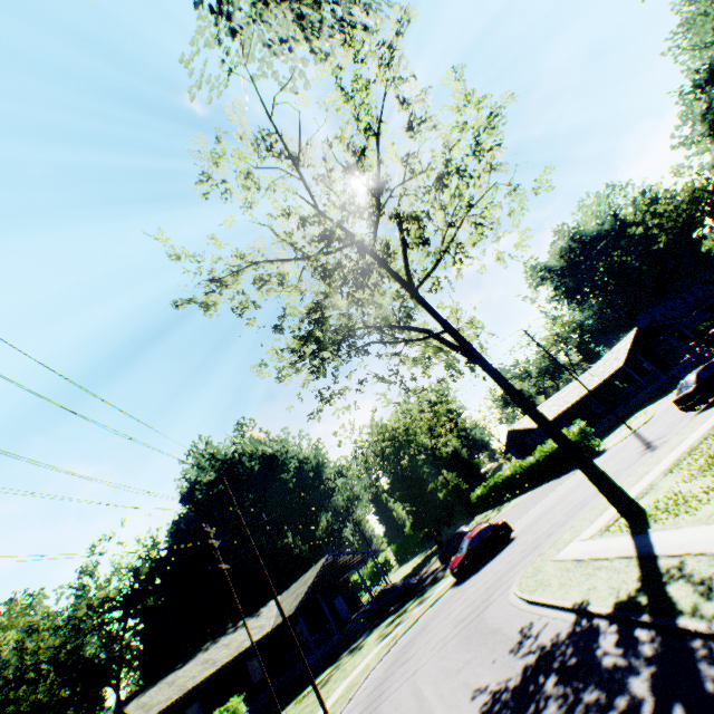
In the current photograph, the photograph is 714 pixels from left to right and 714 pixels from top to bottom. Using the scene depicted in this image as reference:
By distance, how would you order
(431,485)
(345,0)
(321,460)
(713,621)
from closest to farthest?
(713,621)
(345,0)
(431,485)
(321,460)

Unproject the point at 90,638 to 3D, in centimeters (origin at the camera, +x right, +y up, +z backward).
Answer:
(-3692, -3908, -4953)

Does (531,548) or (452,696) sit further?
(531,548)

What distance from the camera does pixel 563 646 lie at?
8297 millimetres

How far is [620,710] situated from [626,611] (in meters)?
2.53

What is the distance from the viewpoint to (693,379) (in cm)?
1950

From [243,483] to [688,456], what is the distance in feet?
167

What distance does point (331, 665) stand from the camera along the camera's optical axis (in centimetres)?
2625

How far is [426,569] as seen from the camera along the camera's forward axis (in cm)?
3922

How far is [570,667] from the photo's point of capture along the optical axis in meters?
7.44

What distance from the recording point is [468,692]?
30.7 ft

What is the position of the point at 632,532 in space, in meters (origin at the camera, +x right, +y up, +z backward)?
(8.50, -5.43, -11.03)

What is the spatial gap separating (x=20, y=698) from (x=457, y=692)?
46711 millimetres

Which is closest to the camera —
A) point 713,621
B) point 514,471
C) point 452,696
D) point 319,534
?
point 713,621

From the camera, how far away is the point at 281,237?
44.7ft

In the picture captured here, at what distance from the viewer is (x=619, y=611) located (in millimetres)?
7789

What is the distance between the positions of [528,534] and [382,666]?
414 inches

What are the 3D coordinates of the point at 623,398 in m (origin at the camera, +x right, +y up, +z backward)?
(31.23, -4.91, -41.91)

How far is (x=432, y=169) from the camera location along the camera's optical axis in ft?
51.9

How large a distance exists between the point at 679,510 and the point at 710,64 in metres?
25.9

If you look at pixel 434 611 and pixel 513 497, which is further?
pixel 513 497

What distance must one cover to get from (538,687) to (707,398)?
62.1 feet

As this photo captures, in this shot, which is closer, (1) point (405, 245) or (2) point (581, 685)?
(2) point (581, 685)
